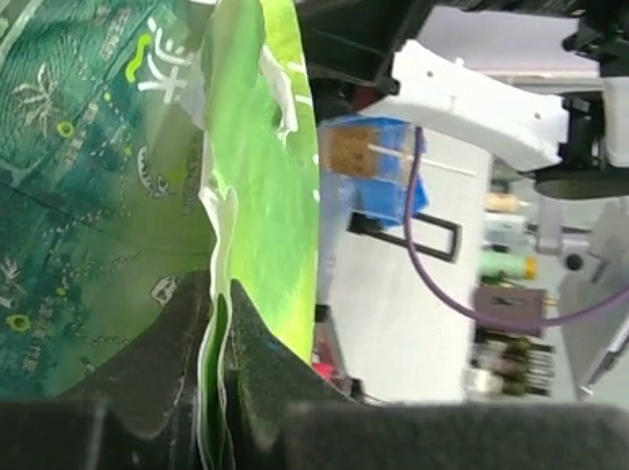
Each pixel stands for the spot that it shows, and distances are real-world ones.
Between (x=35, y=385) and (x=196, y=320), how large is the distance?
0.07 m

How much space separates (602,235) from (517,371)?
5.461ft

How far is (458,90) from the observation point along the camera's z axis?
553 millimetres

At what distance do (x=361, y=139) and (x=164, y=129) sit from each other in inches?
27.75

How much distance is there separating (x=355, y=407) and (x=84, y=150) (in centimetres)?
19.9

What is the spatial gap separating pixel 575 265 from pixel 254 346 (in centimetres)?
91.3

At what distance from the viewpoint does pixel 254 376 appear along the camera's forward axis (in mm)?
86

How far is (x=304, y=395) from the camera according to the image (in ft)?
0.26

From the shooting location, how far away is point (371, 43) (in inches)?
14.23

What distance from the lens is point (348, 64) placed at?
0.37 metres

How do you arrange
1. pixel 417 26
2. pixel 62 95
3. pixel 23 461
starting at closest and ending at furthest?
pixel 23 461
pixel 62 95
pixel 417 26

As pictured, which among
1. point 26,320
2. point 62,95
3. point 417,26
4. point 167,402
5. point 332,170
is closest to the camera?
point 167,402

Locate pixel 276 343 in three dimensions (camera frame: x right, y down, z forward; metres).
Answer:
(-0.006, 0.017, 0.100)

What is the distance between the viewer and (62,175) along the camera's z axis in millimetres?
203

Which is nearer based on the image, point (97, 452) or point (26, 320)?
point (97, 452)

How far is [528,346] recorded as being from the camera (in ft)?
8.09

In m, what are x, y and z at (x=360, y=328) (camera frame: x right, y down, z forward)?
(0.165, 0.352, 2.480)

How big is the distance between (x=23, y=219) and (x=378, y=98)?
0.39 metres

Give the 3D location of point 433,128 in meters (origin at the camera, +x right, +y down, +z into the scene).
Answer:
(0.103, -0.095, 0.583)

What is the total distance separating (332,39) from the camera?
0.35 metres

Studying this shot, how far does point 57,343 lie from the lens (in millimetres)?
163

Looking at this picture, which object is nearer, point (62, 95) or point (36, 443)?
point (36, 443)

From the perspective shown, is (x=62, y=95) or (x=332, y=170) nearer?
(x=62, y=95)
